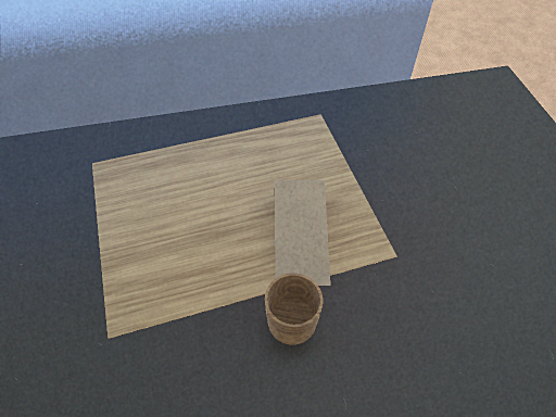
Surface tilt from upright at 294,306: 90 degrees
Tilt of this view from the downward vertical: 36 degrees
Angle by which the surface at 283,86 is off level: 90 degrees
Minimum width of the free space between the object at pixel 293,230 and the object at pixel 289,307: 0.6 in
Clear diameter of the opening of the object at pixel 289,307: 1.9 in
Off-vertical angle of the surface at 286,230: 76 degrees
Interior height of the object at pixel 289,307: 1.8 in
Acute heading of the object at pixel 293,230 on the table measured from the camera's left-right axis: 89 degrees
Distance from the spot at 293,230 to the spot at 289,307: 3.4 in
